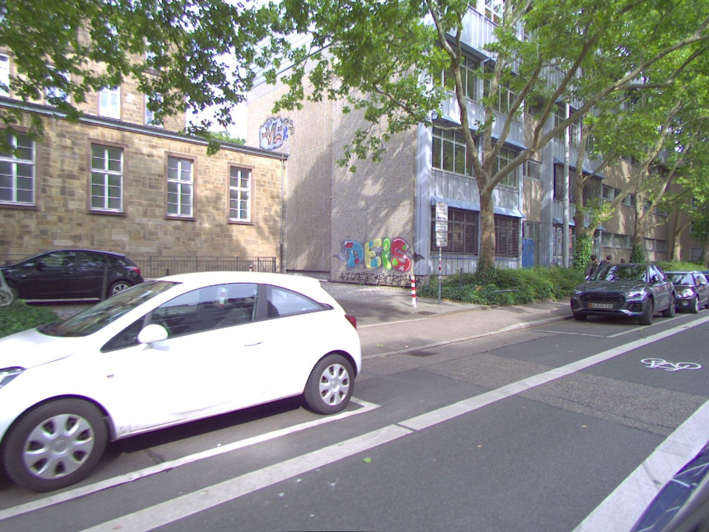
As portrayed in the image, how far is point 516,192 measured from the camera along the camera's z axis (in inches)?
996

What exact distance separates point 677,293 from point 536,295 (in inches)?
162

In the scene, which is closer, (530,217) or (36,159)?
(36,159)

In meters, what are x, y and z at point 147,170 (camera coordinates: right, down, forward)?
(-10.44, -4.64, 21.61)

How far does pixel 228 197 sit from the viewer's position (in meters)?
24.7

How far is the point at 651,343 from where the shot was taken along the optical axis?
8.92 metres

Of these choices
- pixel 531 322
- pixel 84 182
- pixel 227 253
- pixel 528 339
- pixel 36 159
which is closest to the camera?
pixel 528 339

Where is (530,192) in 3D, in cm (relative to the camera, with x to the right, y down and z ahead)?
(1078, -435, 2761)

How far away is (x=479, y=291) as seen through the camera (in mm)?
15455

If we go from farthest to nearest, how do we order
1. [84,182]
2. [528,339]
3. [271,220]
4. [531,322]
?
[271,220], [84,182], [531,322], [528,339]

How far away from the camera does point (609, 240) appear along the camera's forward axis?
3789cm

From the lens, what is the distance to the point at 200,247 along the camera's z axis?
2363cm

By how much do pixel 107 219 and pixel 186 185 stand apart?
4.45m

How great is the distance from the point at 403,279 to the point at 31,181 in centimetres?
1698

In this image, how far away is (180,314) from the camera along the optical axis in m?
4.95

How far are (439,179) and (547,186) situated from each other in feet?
39.5

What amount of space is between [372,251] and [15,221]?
52.0ft

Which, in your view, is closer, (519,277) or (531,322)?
(531,322)

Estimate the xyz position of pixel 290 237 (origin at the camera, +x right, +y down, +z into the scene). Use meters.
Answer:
(-4.04, -1.69, 27.26)

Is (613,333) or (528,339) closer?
(528,339)

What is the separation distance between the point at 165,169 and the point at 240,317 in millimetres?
20562

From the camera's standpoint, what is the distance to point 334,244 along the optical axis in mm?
24157

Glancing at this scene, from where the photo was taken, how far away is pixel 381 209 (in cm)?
2153
